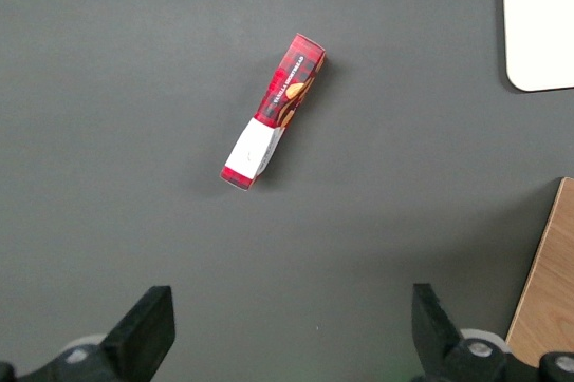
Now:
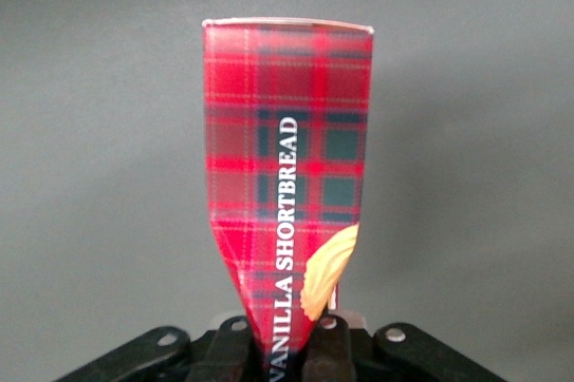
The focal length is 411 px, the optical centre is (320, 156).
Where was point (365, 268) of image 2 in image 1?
[305, 168]
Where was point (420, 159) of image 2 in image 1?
[358, 99]
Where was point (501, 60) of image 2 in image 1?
[424, 45]
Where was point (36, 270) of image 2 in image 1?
[79, 114]
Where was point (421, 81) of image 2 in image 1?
[369, 46]
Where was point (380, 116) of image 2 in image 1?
[337, 63]
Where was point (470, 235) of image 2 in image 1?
[382, 162]
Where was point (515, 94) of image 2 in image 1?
[429, 70]
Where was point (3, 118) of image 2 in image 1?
[91, 5]
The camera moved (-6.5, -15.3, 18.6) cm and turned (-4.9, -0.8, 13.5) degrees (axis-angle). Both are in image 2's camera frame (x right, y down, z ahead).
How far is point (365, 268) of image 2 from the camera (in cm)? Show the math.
Same point in image 1: (305, 168)
Lens distortion: small
Corrected for the turn = (305, 168) rotated by (4.9, 0.8, -13.5) degrees = (310, 136)
Parallax in y = 136 - 268 = -132 px
Pixels from centre = 136 - 156 = -20 px
Depth = (focal length * move down - pixels from centre * move ahead) / parallax = (411 * (-15.3) - (-20) * 18.6) / (-132) = (-6288.3 - (-372)) / (-132) = -5916.3 / (-132) = 44.8 cm
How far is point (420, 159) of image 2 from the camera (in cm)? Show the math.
Same point in image 1: (358, 99)
Lens distortion: small
Corrected for the turn = (358, 99) rotated by (4.9, 0.8, -13.5) degrees = (346, 55)
Parallax in y = 55 - 159 = -104 px
Pixels from centre = 55 - 156 = -101 px
Depth = (focal length * move down - pixels from centre * move ahead) / parallax = (411 * (-15.3) - (-101) * 18.6) / (-104) = (-6288.3 - (-1878.6)) / (-104) = -4409.7 / (-104) = 42.4 cm
